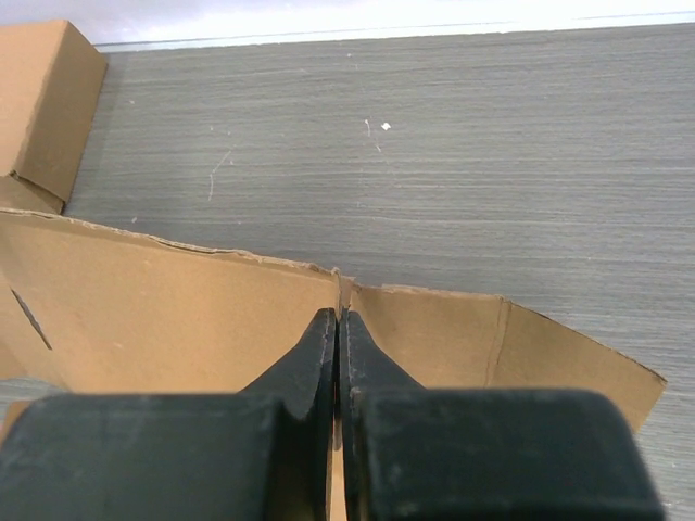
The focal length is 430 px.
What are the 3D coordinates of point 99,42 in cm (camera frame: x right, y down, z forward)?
(-29.0, -26.7, 50.5)

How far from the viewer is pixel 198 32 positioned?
0.476 metres

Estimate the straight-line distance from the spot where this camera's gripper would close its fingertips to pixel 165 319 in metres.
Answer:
0.121

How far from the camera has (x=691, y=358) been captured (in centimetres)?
30.0

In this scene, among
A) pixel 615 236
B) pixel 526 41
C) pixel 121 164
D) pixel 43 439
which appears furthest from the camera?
pixel 121 164

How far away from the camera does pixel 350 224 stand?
1.232 feet

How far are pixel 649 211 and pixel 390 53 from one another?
10.73 inches

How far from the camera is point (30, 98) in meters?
0.407

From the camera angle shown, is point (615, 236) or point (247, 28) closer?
point (615, 236)

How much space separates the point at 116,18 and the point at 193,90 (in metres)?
0.138

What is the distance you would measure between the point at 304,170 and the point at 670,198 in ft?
0.999

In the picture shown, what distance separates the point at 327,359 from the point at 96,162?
0.454m

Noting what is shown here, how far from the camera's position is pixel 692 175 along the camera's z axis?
0.336m

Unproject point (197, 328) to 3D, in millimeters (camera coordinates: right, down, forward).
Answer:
(-76, 33, 224)

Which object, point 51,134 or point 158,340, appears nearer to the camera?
point 158,340

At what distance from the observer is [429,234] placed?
0.360 meters

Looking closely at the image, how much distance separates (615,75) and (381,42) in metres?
0.216

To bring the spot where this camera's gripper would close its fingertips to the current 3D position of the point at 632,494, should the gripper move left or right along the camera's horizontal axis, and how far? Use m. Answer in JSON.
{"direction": "right", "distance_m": 0.022}

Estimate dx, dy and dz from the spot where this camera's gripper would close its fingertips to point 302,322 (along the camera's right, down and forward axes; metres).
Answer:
(-0.016, 0.008, 0.046)

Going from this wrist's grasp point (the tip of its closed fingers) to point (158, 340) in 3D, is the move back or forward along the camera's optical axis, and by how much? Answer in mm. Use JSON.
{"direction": "forward", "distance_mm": 91}

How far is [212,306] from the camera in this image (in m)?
0.211

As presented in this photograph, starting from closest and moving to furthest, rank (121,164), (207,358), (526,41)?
1. (207,358)
2. (526,41)
3. (121,164)

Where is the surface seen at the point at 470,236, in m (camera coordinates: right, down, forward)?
(0.107, -0.024, 0.354)

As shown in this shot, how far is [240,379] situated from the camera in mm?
238

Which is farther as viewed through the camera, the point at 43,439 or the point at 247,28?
the point at 247,28

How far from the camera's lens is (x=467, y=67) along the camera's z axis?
0.402 metres

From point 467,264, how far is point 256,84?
0.930ft
